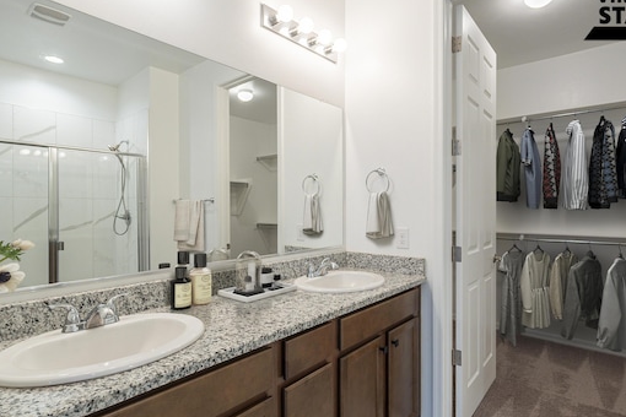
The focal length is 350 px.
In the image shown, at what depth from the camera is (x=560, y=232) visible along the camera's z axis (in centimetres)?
308

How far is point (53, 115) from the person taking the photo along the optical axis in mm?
1189

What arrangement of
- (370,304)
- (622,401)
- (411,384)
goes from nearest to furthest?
(370,304) → (411,384) → (622,401)

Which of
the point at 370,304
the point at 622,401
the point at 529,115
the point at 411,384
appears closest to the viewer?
the point at 370,304

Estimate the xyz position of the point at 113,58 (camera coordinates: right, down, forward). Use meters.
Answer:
(-0.73, -0.55, 1.32)

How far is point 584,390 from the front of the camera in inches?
88.9

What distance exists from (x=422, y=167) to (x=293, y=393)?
129 cm

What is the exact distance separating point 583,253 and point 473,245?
1.77m

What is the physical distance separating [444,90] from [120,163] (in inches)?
60.9

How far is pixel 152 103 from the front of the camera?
1.44 m

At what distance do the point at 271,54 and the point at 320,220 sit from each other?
96cm

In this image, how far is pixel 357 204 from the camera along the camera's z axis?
7.17 feet

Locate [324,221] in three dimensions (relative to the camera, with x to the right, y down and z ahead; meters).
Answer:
(0.07, 0.08, 2.15)

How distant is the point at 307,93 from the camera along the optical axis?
2038 mm

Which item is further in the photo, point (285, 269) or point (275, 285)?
point (285, 269)

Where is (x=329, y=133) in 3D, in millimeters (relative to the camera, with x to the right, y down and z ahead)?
(106, -469, 2188)

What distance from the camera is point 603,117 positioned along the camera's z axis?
2726 mm

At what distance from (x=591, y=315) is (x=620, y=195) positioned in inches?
38.8

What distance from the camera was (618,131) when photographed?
2.83 meters

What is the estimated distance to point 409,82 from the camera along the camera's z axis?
6.36 feet

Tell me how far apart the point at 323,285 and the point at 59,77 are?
1.40m

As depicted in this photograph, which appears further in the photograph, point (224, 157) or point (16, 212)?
point (224, 157)

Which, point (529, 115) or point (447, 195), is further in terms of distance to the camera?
point (529, 115)
